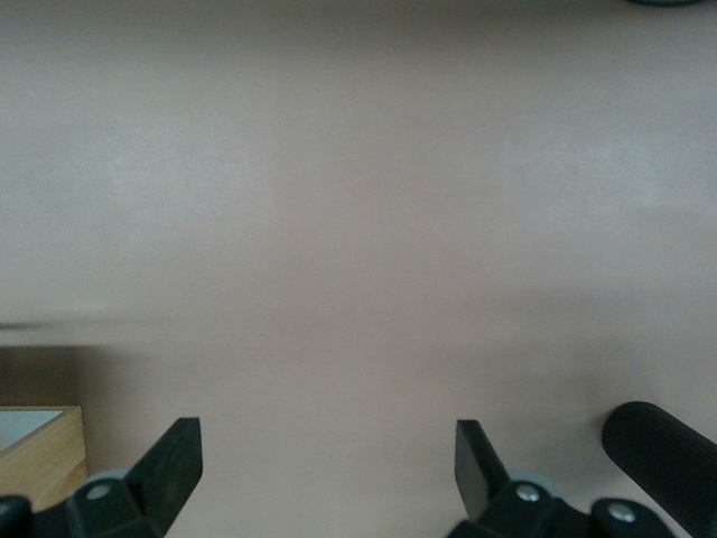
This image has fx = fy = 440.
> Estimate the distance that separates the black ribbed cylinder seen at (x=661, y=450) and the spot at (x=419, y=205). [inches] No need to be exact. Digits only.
16
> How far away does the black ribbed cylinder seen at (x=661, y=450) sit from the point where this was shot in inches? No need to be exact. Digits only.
19
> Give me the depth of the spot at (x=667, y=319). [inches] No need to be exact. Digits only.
22
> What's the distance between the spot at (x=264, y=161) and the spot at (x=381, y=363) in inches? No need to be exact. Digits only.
12
